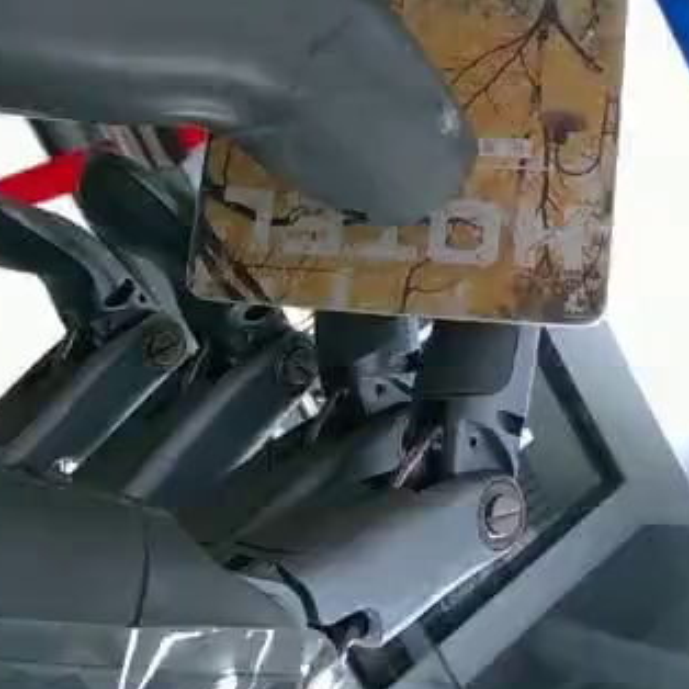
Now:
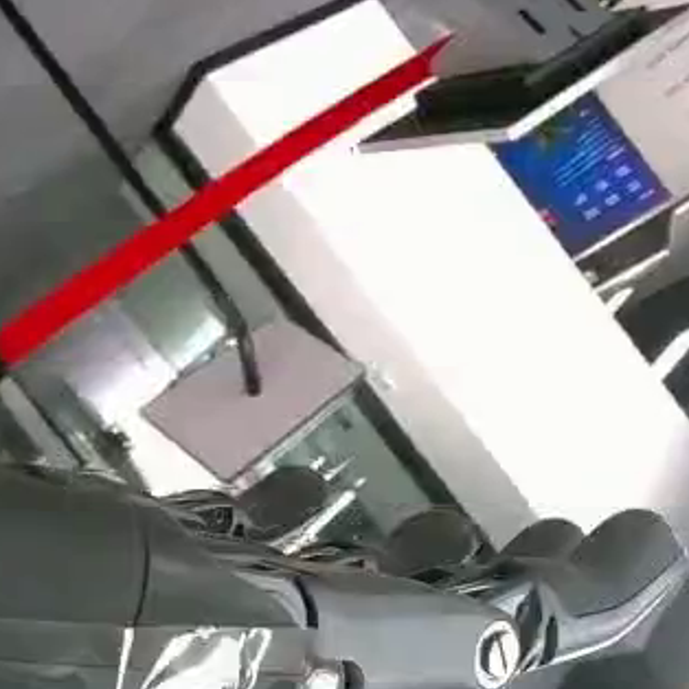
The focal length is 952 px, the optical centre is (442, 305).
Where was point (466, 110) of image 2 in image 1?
out of view
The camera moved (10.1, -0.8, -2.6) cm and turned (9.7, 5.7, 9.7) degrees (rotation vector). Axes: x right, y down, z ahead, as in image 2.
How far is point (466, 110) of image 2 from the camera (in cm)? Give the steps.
Same point in image 1: out of view, so can't triangulate
Depth by eye ≈ 130.5 cm
